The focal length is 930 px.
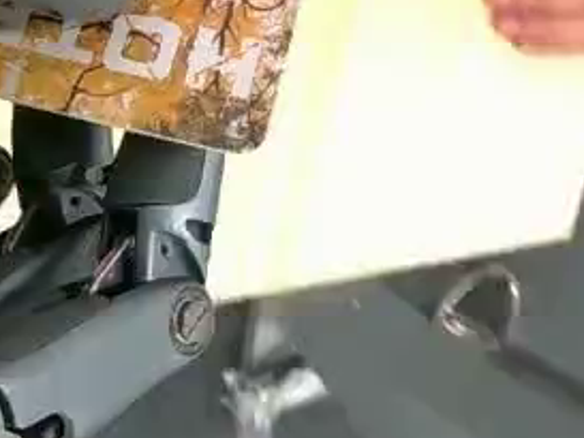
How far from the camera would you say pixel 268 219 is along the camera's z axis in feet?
1.381

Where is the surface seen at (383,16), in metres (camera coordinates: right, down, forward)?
(0.040, -0.092, 0.423)

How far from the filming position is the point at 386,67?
1.439 ft

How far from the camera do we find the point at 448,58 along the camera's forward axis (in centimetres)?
46.9

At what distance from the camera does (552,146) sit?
22.47 inches

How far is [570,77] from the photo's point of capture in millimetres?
554

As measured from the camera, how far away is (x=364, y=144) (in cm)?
44.9

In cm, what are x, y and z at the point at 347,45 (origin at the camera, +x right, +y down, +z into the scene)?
(2.3, -7.7, 41.3)

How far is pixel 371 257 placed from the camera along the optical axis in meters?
0.487

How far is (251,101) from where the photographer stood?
4.89 inches

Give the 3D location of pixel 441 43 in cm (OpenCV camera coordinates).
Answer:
(7.1, -8.6, 46.1)

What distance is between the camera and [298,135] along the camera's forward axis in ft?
1.358
